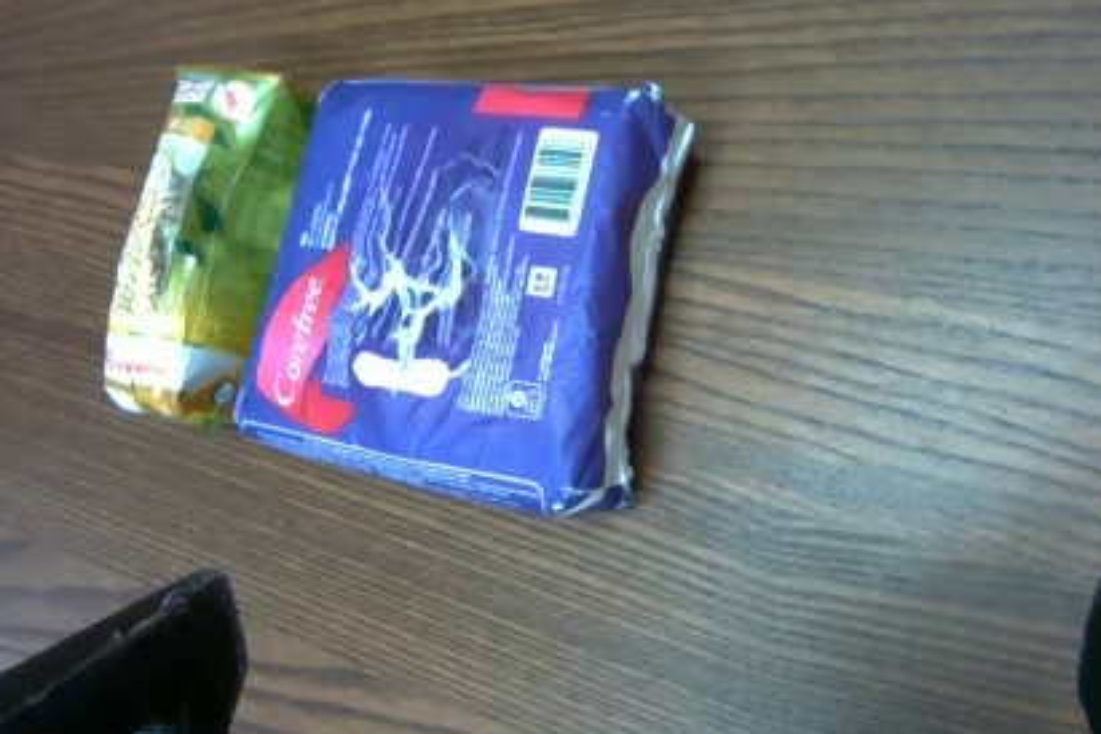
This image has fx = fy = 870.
(1) Is the width of the packet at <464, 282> over 200 millimeters? True or false?
Solution: False
(2) what move in the camera's directions, left/right, up/down and forward/back, gets the barcode at <561, 172> to where the packet at <464, 282> is? Measure in mm.
Solution: 28 millimeters left, 33 millimeters down, 1 millimeter back
